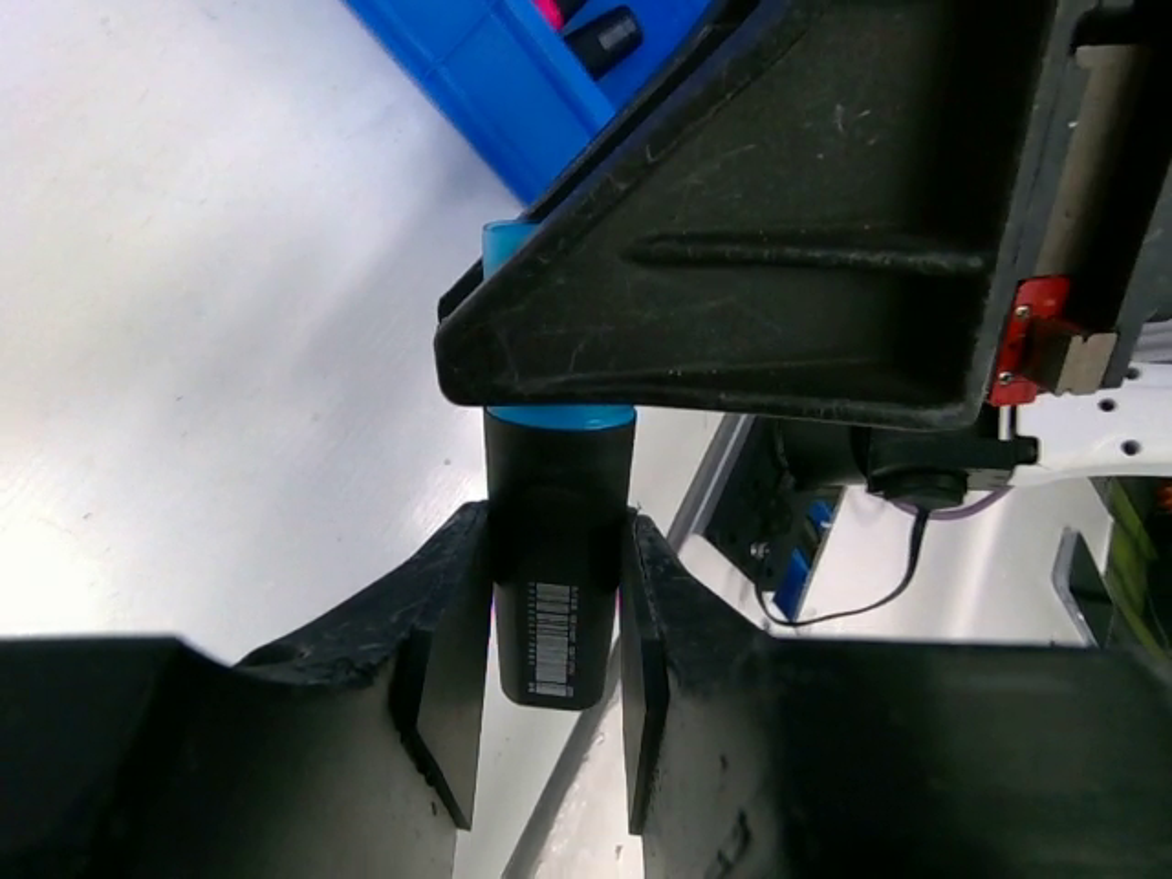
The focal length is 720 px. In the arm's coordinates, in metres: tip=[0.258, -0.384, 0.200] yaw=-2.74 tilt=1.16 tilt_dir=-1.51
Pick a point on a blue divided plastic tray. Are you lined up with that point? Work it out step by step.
Blue divided plastic tray: at (502, 74)
Where the gripper would land if lowered vertically: (556, 526)
Gap right in the picture: about 0.052 m (measured parallel to the ground, though from here the point appears left of the landing spot)
Gap up in the picture: about 0.199 m
Picture right, in the arm's axes = (cos(yaw), sin(yaw)) = (cos(-2.74), sin(-2.74)) = (-0.920, -0.391)
Picture up, in the arm's axes = (-sin(yaw), cos(yaw)) = (0.391, -0.920)
Move = gap right * picture right + gap up * picture up = 0.052 * (-0.920, -0.391) + 0.199 * (0.391, -0.920) = (0.030, -0.203) m
Goal = tip + move = (0.258, -0.384) + (0.030, -0.203) = (0.288, -0.587) m
Distance to move = sqrt(0.030^2 + (-0.203)^2) = 0.205 m
Lined up (within 0.02 m)? 0.205 >= 0.02, so no
